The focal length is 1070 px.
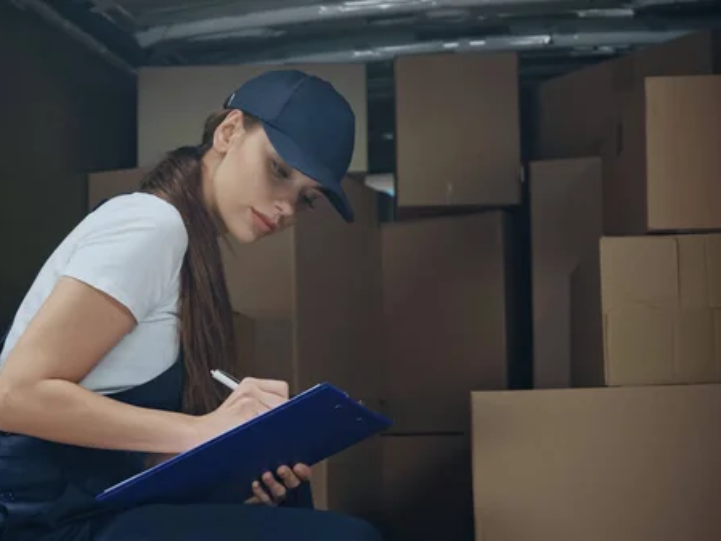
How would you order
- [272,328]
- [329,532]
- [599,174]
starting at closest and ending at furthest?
1. [329,532]
2. [272,328]
3. [599,174]

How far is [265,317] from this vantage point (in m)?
1.58

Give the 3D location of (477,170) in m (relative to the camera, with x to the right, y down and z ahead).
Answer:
(0.21, -0.18, 1.90)

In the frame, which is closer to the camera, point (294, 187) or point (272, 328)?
point (294, 187)

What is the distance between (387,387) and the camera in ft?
6.40

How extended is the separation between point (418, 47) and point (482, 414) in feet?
2.67

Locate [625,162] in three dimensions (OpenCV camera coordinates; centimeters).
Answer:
(40, -16, 164)

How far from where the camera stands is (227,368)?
1.14m

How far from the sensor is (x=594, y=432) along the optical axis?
1435 millimetres

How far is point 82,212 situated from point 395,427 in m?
0.68

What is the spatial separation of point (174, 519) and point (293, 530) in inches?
4.5

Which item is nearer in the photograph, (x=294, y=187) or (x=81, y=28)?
(x=294, y=187)

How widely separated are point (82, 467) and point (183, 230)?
0.24 metres

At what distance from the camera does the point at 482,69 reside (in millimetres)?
1910

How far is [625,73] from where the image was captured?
191cm

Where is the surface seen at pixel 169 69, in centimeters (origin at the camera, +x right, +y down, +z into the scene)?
(-35, -36, 194)

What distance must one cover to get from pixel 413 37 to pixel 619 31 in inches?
14.5

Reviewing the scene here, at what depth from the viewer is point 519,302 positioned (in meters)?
2.04

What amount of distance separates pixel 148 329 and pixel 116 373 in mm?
51

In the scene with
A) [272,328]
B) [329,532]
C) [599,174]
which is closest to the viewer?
[329,532]

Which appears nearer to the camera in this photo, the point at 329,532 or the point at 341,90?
the point at 329,532

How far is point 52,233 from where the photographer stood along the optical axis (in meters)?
1.85

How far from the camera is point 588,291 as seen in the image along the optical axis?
1731 mm
